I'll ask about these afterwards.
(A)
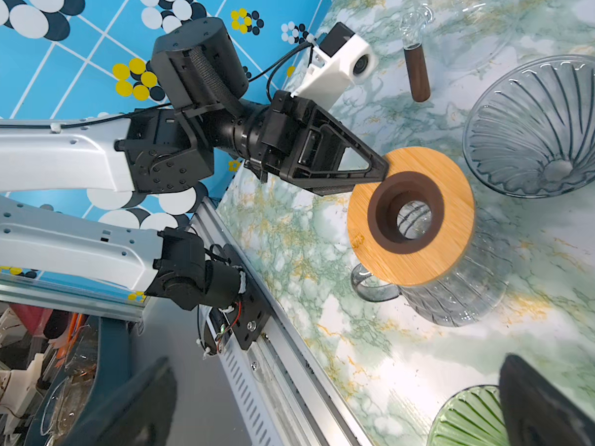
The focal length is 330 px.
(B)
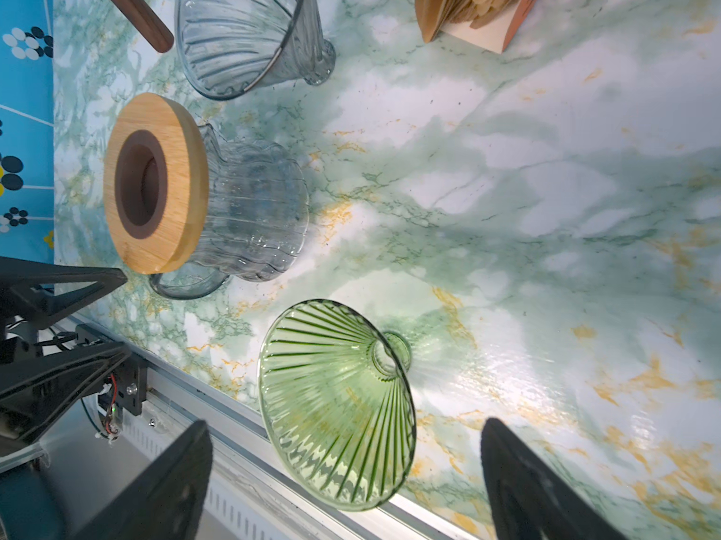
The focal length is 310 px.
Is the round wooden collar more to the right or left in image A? right
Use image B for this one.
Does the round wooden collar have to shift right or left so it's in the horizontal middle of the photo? right
